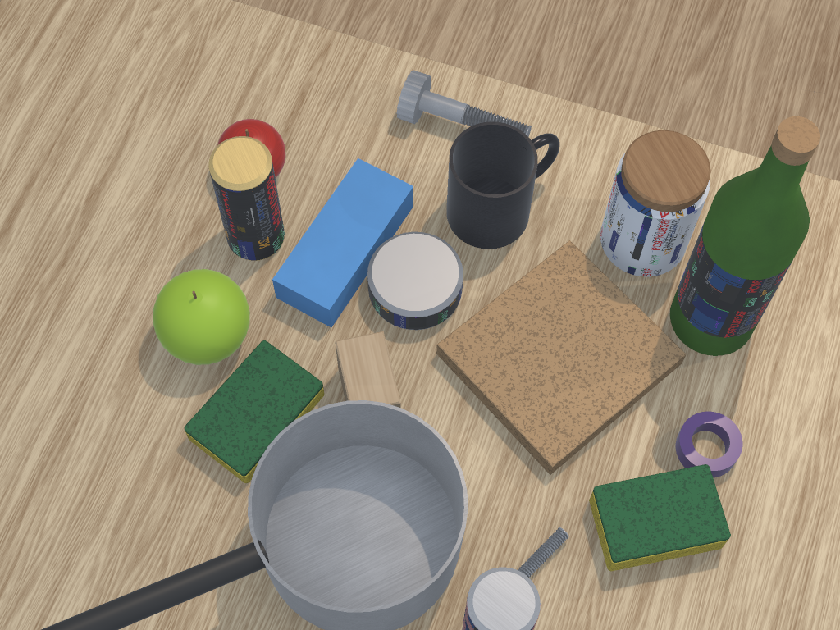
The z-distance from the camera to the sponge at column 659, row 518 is 110.9 cm.
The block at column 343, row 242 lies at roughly 121.2 cm from the camera.
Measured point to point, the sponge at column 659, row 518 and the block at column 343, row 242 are 36.5 cm apart.
